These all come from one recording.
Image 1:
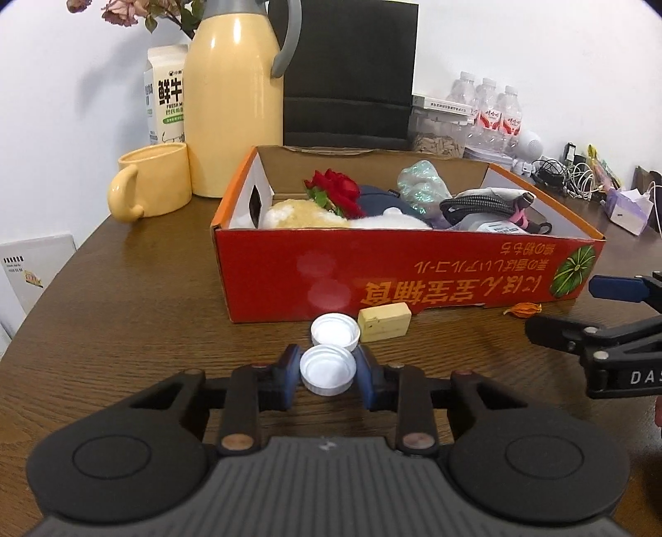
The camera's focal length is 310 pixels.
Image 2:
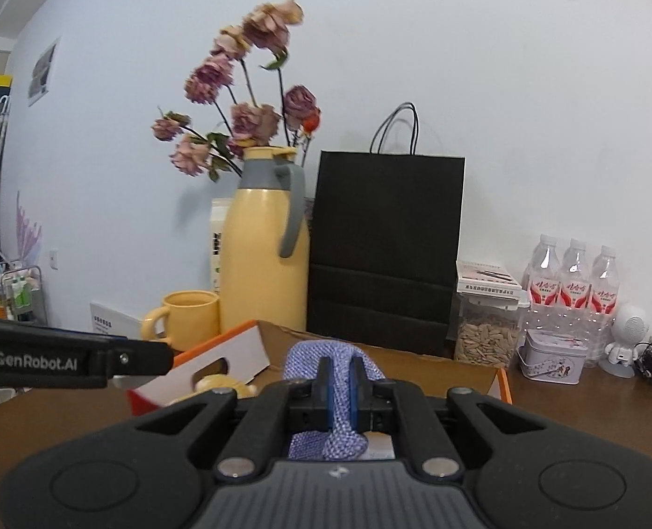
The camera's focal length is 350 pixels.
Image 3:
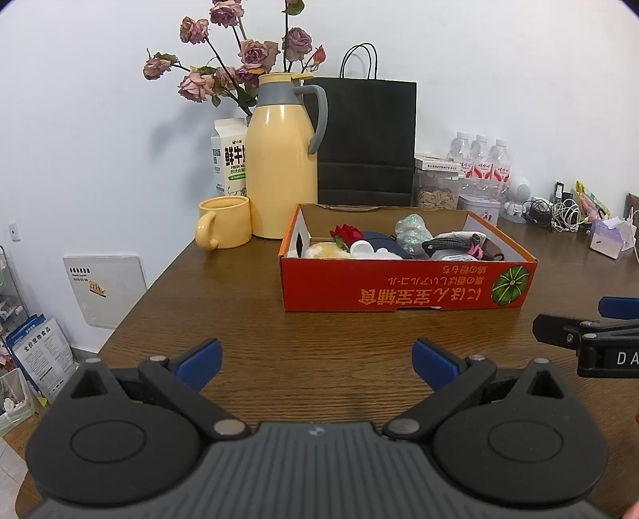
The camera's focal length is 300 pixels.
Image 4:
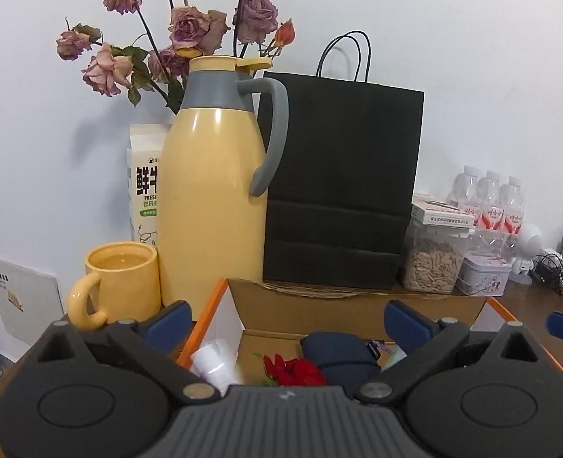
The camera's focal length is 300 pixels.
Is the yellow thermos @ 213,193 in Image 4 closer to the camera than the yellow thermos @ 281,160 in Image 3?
Yes

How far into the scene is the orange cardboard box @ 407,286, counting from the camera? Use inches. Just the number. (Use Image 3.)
12.7

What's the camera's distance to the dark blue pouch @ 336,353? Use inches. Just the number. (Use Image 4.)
10.4

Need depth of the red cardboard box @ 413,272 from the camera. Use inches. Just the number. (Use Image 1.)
7.4

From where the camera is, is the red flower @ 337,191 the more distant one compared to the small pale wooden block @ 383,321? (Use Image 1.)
Yes

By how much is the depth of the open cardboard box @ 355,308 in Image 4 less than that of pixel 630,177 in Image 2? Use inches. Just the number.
5.3

